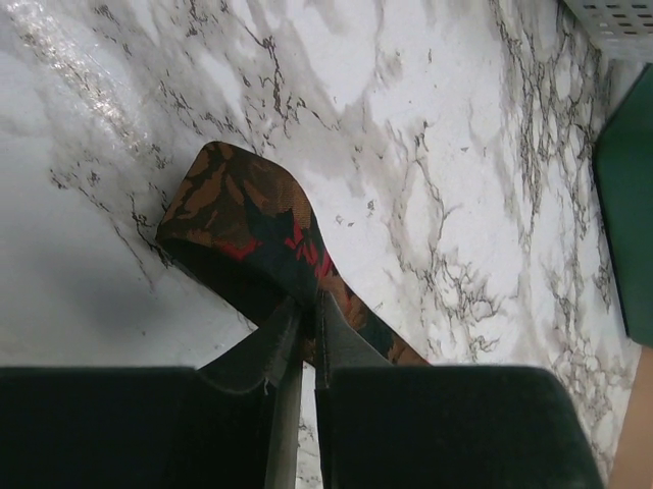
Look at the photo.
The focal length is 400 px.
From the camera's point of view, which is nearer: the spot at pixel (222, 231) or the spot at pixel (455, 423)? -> The spot at pixel (455, 423) sits closer.
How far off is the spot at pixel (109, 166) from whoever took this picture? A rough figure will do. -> About 13 cm.
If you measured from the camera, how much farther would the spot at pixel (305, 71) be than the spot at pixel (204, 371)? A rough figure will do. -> By about 8 cm.
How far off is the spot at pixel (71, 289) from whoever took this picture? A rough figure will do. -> Estimated at 13 cm.
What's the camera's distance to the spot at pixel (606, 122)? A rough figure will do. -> I'd estimate 33 cm.
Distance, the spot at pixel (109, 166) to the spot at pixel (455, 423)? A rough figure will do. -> Around 13 cm, point to point.
